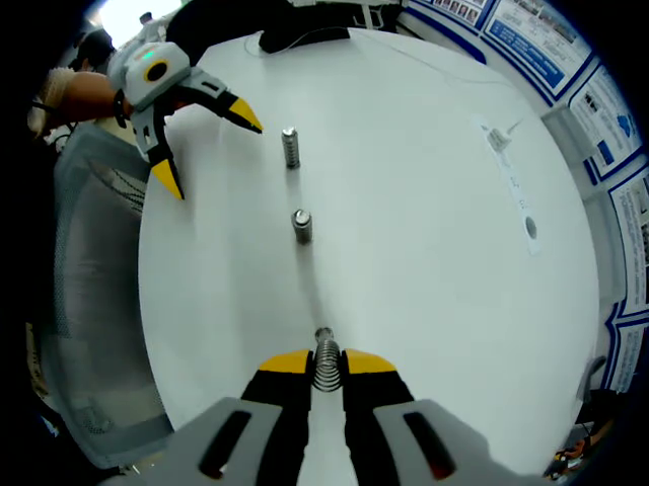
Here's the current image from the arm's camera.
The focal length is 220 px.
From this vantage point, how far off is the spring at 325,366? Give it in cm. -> 9.7 cm from the camera.
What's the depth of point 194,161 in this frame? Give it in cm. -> Somewhere near 22.5 cm.
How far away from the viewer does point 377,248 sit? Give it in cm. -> Roughly 21.3 cm from the viewpoint.
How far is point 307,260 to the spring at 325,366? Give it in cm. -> Around 12.0 cm.
